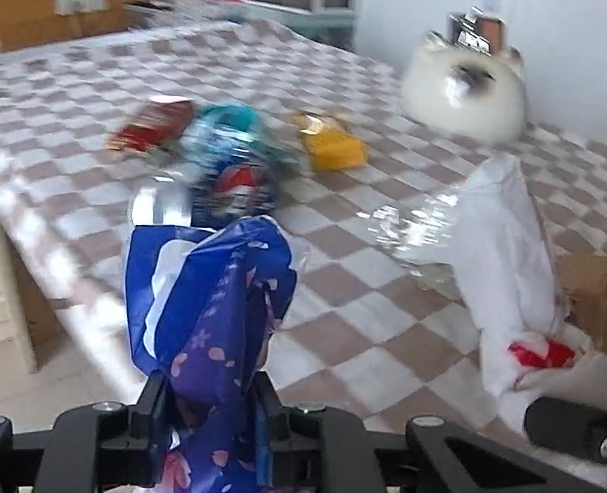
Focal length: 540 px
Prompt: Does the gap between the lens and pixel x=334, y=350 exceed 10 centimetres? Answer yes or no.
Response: yes

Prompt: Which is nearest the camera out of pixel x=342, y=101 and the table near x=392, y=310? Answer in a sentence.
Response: Measured from the camera, the closer of pixel x=342, y=101 and the table near x=392, y=310 is the table near x=392, y=310.

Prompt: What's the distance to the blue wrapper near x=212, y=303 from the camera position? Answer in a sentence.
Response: In this image, the depth of the blue wrapper near x=212, y=303 is roughly 13.9 centimetres.

